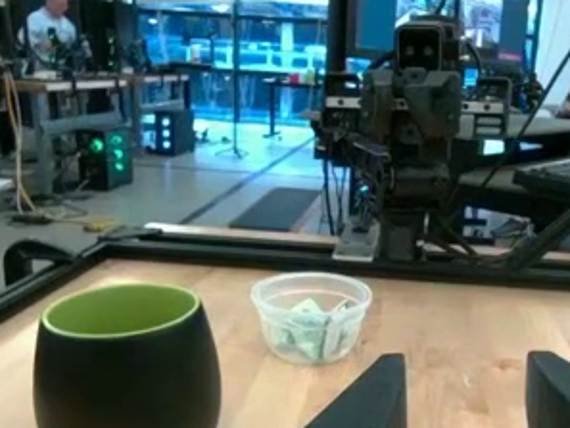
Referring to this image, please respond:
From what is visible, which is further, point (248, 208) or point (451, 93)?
point (248, 208)

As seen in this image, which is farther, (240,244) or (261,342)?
(240,244)

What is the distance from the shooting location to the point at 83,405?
1.118 ft

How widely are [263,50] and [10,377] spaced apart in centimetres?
570.1

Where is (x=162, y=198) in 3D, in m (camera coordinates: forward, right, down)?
(5.211, -0.941, -0.109)

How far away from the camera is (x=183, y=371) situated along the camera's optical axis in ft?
1.169

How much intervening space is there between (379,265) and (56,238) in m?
3.598

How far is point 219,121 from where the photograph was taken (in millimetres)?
6312

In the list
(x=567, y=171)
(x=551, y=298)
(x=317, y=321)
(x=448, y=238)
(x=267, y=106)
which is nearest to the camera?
(x=317, y=321)

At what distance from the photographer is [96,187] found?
5.520 metres

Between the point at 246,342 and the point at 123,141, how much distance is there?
17.529 ft

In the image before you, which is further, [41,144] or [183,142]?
[183,142]

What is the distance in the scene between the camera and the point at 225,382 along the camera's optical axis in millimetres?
502

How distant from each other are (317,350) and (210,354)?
168 mm

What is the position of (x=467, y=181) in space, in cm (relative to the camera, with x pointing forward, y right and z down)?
(112.1, 33.7, -6.1)

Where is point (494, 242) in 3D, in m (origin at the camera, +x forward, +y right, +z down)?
(0.889, 0.310, 0.042)

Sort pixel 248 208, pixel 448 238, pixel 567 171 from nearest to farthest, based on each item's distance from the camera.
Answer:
1. pixel 448 238
2. pixel 567 171
3. pixel 248 208

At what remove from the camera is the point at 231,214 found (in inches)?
187.66

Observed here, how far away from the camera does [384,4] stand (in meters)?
1.240

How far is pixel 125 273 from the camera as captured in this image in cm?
76.2

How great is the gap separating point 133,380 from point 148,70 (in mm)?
5950

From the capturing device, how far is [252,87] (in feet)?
20.120

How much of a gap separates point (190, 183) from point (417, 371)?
5297 millimetres
